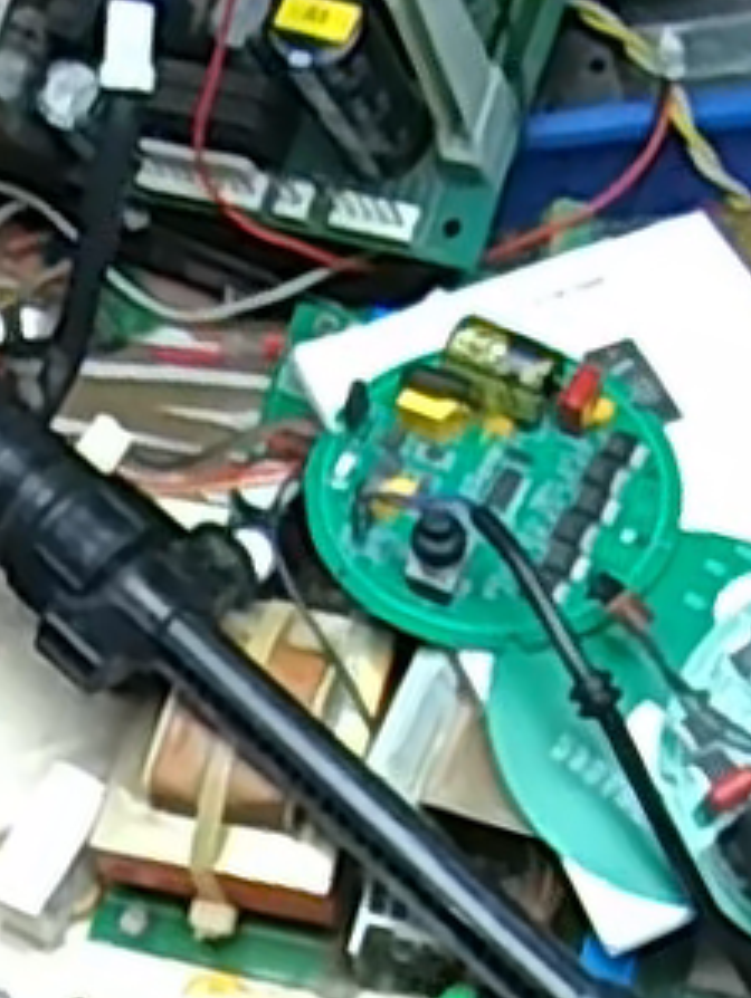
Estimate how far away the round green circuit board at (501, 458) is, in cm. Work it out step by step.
Edge pixels: (299, 484), (680, 484)
Real size: about 7.3 cm
Size in the image = 680 - 299 = 381 px
Focal length: about 2020 px
Distance from the camera = focal length * real size / size in the image = 2020 * 7.3 / 381 = 38.7 cm
